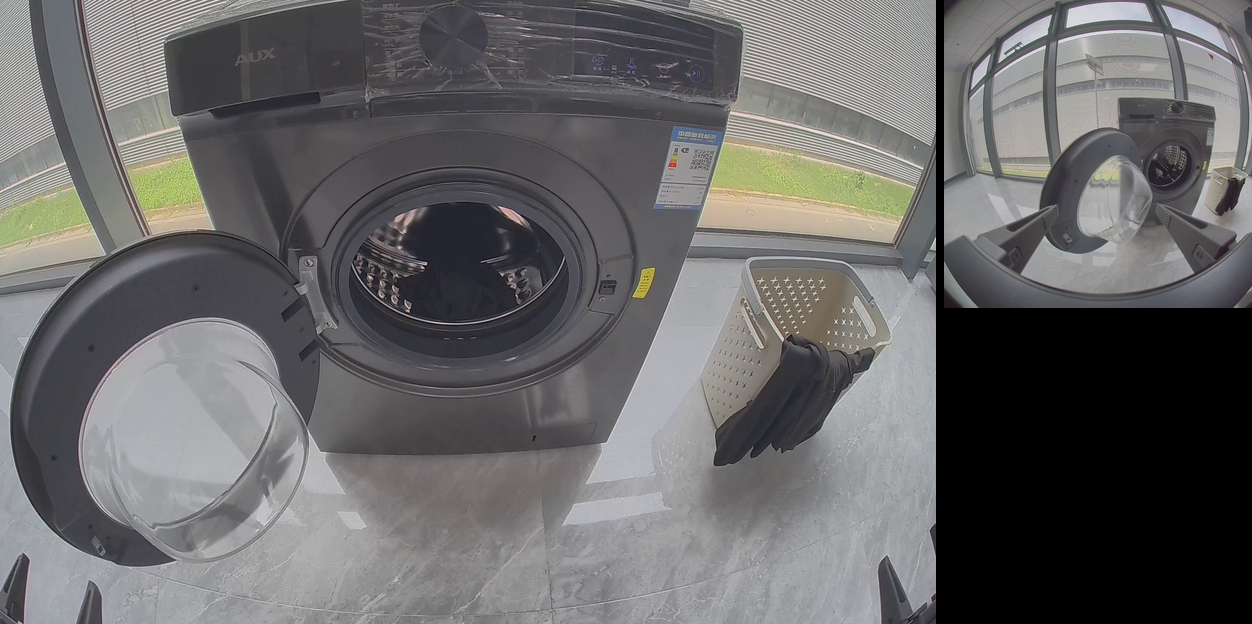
What is the distance between the camera and point (1044, 171)? 1.384 m
What is the distance between the camera and the open door at (1073, 180)? 0.215 m
What is the distance between the camera and point (1093, 178)? 0.254 m
What is the distance between the camera and point (1173, 128)? 0.432 m
What is the distance between the camera and point (1109, 247)? 0.514 m
